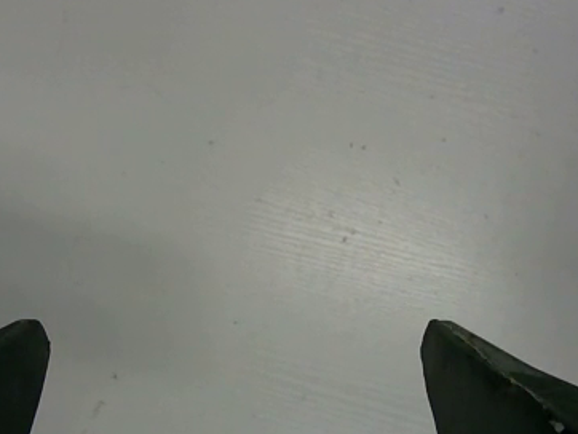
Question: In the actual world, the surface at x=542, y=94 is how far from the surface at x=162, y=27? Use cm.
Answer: around 24.4 cm

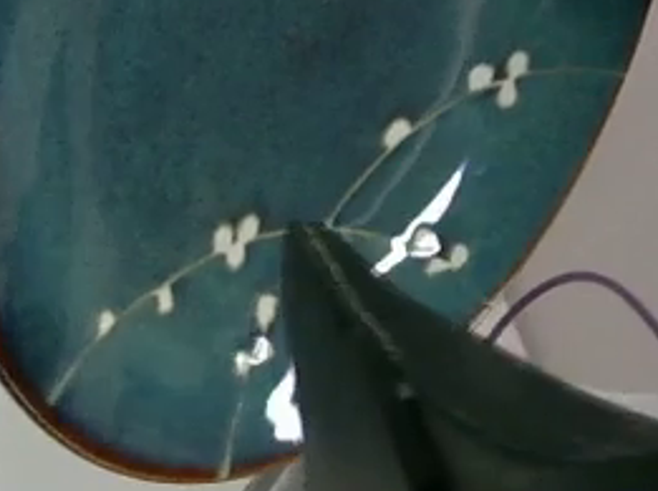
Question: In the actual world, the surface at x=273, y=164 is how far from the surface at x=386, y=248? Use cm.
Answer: around 4.9 cm

